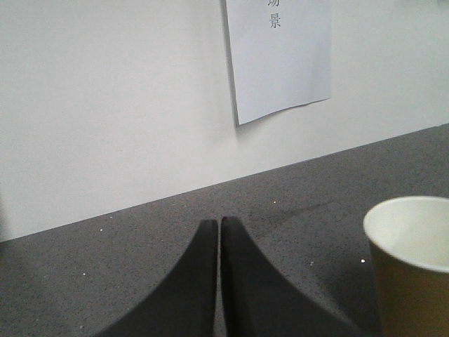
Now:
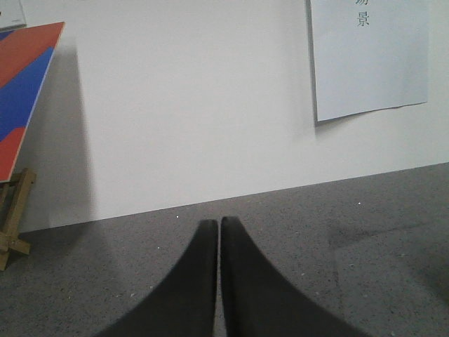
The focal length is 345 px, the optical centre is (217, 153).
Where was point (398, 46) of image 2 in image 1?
[307, 48]
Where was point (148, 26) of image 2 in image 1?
[45, 27]
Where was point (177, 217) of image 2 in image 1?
[101, 230]
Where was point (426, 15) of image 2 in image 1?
[331, 17]
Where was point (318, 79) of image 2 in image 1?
[234, 81]
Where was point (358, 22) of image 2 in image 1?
[271, 23]
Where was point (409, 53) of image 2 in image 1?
[316, 54]
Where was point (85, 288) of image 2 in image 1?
[9, 336]
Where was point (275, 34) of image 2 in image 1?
[189, 36]
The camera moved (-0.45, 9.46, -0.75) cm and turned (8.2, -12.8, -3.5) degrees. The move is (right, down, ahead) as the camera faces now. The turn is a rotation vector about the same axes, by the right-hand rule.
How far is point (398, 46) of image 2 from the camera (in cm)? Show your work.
Same point in image 1: (307, 48)
Lens distortion: small
With the camera's turn undone = (307, 48) rotated by (-8.2, 12.8, 3.5) degrees = (397, 102)
Shift in y = 102 − 46 = 56 px
Pixels from centre = 102 − 153 = -51 px
Depth = (focal length × move down − pixels from centre × move ahead) / shift = (345 × 9.46 − (-51) × (-0.75)) / 56 = (3263.7 − 38.25) / 56 = 3225.45 / 56 = 57.6 cm
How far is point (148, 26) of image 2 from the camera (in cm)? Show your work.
Same point in image 1: (45, 27)
Lens distortion: small
With the camera's turn undone = (45, 27) rotated by (-8.2, 12.8, 3.5) degrees = (143, 81)
Shift in y = 81 − 26 = 55 px
Pixels from centre = 81 − 153 = -72 px
Depth = (focal length × move down − pixels from centre × move ahead) / shift = (345 × 9.46 − (-72) × (-0.75)) / 55 = (3263.7 − 54) / 55 = 3209.7 / 55 = 58.4 cm
